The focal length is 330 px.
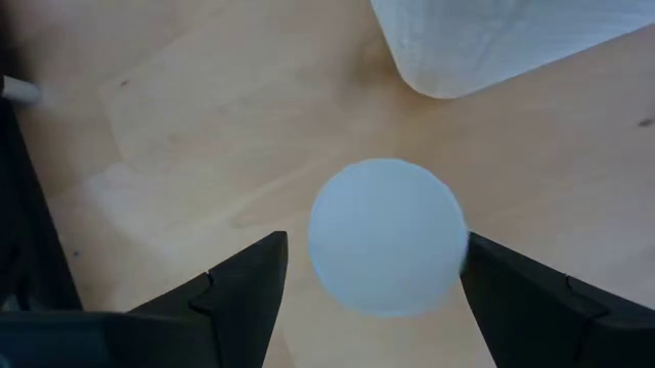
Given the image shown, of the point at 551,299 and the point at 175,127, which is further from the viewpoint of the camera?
the point at 175,127

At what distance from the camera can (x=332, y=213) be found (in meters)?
0.094

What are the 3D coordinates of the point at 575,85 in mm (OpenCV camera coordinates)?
(108, -45, 144)

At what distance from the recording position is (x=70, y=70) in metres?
0.191

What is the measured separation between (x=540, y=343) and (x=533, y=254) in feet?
0.316

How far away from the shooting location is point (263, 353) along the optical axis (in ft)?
0.280

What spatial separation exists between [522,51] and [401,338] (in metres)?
0.144

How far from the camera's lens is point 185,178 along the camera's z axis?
0.178m

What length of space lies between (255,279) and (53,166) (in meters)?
0.189

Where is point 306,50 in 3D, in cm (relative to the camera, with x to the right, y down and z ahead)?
(-1.2, -6.9, 16.6)

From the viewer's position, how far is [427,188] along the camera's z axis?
92 mm

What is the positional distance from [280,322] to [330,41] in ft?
0.473

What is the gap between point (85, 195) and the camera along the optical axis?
189 millimetres

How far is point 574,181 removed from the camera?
5.71 inches

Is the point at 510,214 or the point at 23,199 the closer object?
the point at 510,214

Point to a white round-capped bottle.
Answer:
(387, 236)

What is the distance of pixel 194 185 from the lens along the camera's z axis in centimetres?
17.7
